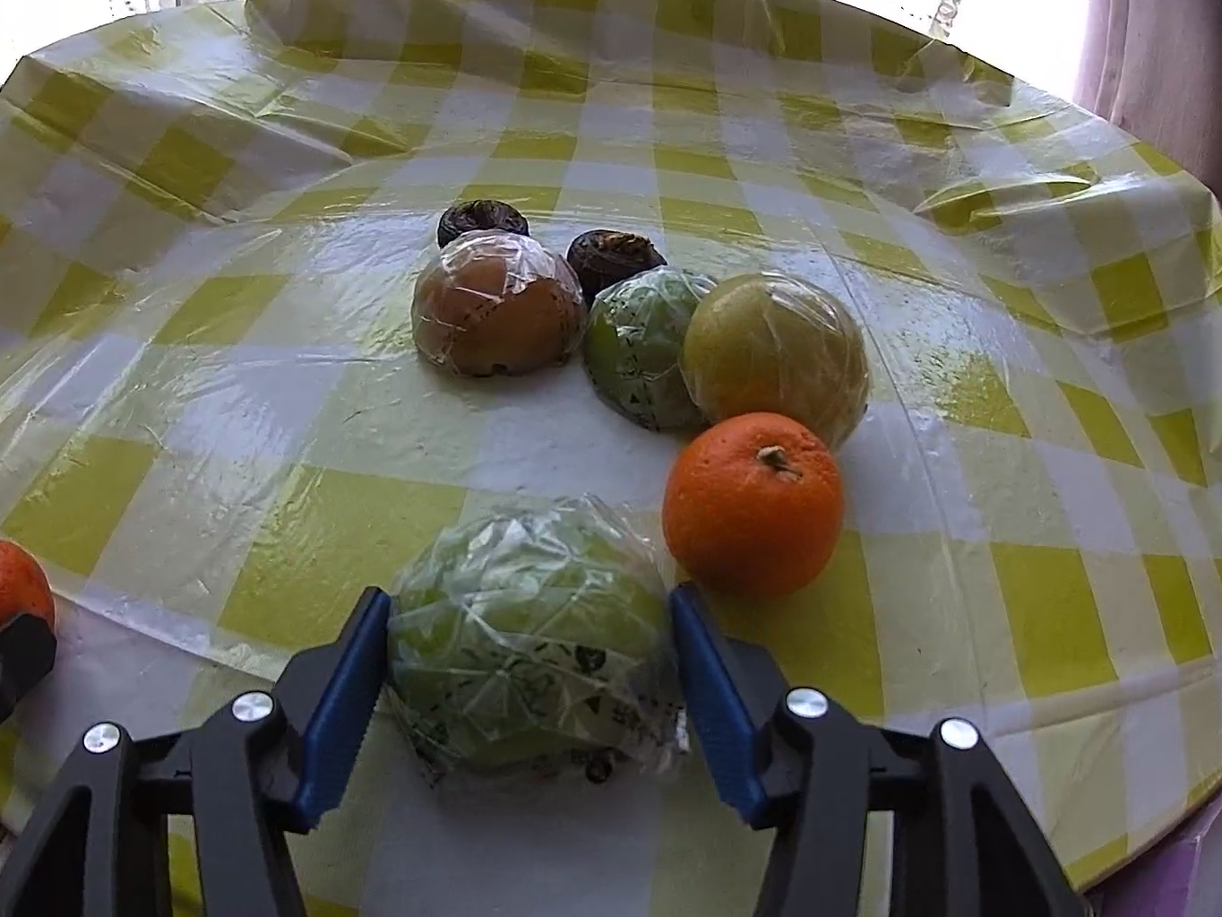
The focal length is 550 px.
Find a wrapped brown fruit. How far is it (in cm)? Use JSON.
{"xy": [494, 303], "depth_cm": 16.8}
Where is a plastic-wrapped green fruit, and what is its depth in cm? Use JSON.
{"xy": [535, 644], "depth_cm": 8.7}
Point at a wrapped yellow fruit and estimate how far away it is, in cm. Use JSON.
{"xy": [777, 357], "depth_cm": 12.7}
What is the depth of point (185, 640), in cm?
11.9
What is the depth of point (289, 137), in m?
0.312
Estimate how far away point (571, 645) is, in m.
0.087
